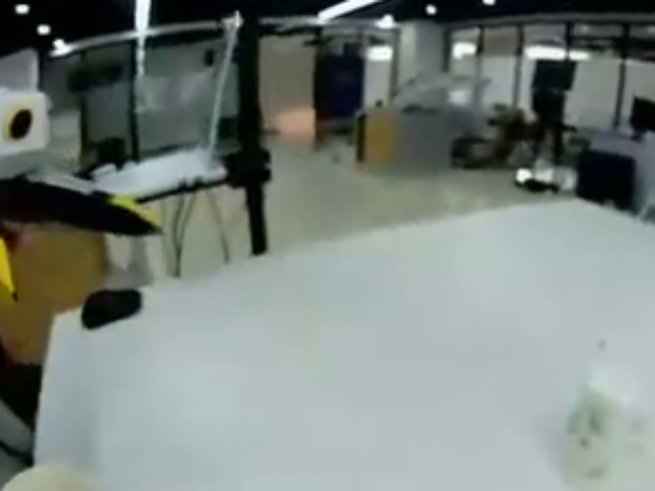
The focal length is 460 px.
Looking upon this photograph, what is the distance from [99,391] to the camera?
0.439 m

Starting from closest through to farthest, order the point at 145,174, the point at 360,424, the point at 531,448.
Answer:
the point at 531,448, the point at 360,424, the point at 145,174

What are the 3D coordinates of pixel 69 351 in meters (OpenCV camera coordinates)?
(-0.345, 0.115, 0.527)

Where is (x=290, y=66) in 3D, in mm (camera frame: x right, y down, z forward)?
(-610, -2414, 5998)

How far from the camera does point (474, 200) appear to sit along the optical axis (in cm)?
416.2

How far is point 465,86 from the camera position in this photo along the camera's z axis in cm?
541.7

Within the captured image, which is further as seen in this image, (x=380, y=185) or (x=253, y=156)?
(x=380, y=185)

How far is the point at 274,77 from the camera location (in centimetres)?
601.5

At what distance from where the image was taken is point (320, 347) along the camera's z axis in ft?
1.593

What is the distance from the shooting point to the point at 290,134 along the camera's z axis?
244.12 inches

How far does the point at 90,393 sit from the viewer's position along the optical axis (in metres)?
0.437

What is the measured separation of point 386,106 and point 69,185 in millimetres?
5219

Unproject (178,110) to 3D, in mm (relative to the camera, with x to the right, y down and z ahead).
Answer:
(-2118, -1876, 6023)

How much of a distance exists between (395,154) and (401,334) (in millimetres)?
4910

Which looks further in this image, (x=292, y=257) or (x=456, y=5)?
(x=456, y=5)

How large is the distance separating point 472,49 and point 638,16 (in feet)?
7.494

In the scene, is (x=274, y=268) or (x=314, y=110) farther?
(x=314, y=110)

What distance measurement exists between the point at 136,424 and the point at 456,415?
29.2 centimetres

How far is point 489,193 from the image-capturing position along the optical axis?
4.417m

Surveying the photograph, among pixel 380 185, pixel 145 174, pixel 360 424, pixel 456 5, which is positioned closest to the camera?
pixel 360 424

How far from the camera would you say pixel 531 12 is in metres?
5.288

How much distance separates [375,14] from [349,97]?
1.262 metres

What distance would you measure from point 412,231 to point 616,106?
5546mm
